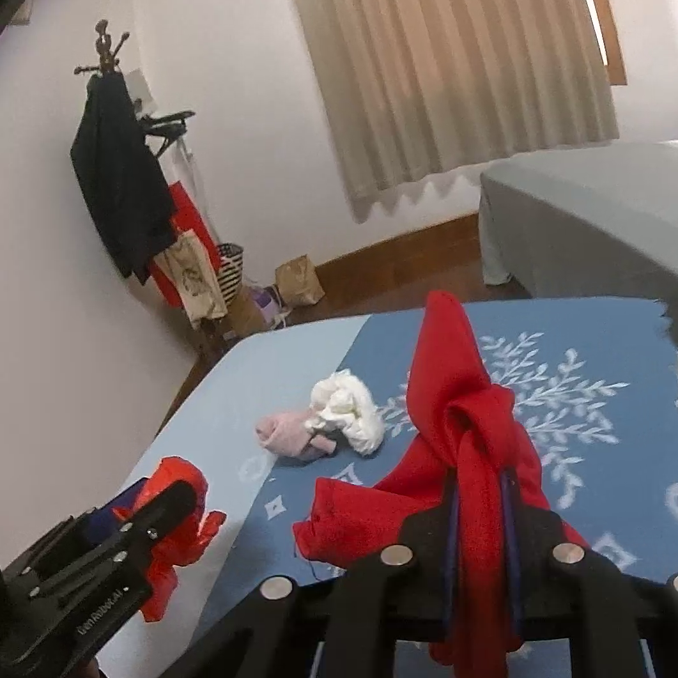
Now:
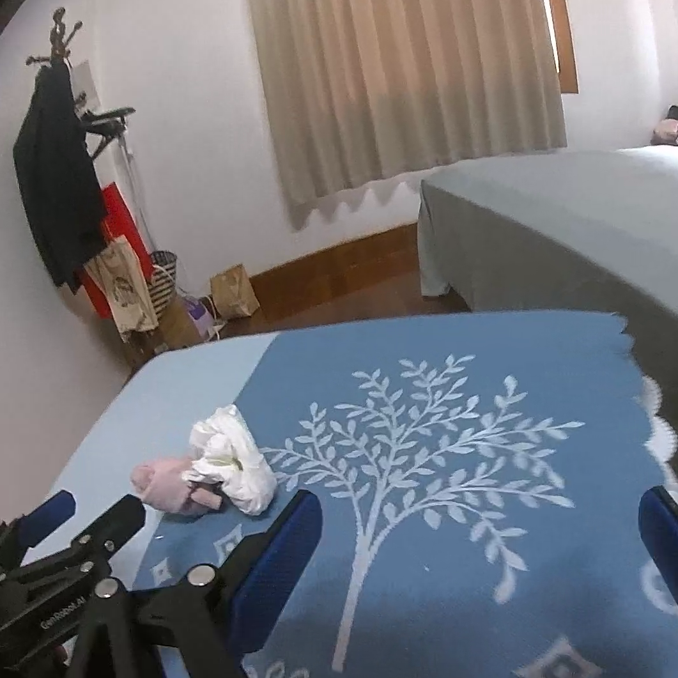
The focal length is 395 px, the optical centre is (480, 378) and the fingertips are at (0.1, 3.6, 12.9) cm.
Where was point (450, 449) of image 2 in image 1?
[525, 402]
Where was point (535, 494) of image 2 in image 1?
[590, 434]
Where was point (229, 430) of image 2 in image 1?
[350, 385]
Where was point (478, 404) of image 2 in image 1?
[546, 370]
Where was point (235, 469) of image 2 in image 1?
[353, 417]
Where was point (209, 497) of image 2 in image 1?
[325, 442]
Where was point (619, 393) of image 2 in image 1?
[657, 363]
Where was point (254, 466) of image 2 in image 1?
[372, 413]
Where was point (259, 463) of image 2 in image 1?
[376, 411]
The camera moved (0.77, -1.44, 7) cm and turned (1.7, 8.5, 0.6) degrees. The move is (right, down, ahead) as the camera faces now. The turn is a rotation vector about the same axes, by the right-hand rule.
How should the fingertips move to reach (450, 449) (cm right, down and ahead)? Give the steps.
In image 1: (525, 402)
Lens distortion: small
Without the rotation = (525, 402) rotated by (-1.7, -8.5, -0.6) degrees = (467, 413)
Disparity in y = 413 - 449 = -36 px
Pixels from centre = 413 - 378 = 35 px
Depth = (focal length * move down - pixels from centre * move ahead) / disparity = (395 * (-1.44) - 35 * 7) / (-36) = (-568.8 - 245) / (-36) = -813.8 / (-36) = 22.6 cm
Right of the camera = (x - centre x) * depth / focal length = (450 - 480) * 22.6 / 395 = -1.7 cm
Down from the camera = (y - centre y) * depth / focal length = (449 - 378) * 22.6 / 395 = 4.1 cm
Offset = (right, down, depth) - fingertips = (-1.7, 4.1, 22.6) - (0.1, 3.6, 12.9) = (-1.8, 0.5, 9.7) cm
Would the fingertips close on that exact spot? no
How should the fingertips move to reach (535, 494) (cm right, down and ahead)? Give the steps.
In image 1: (590, 434)
Lens distortion: small
Without the rotation = (590, 434) rotated by (-1.7, -8.5, -0.6) degrees = (530, 443)
Disparity in y = 443 - 494 = -51 px
Pixels from centre = 443 - 378 = 65 px
Depth = (focal length * move down - pixels from centre * move ahead) / disparity = (395 * (-1.44) - 65 * 7) / (-51) = (-568.8 - 455) / (-51) = -1023.8 / (-51) = 20.1 cm
Right of the camera ≈ 2.9 cm
Down from the camera ≈ 6.1 cm
Offset = (right, down, depth) - fingertips = (2.9, 6.1, 20.1) - (0.1, 3.6, 12.9) = (2.8, 2.5, 7.2) cm
Would the fingertips close on that exact spot? no
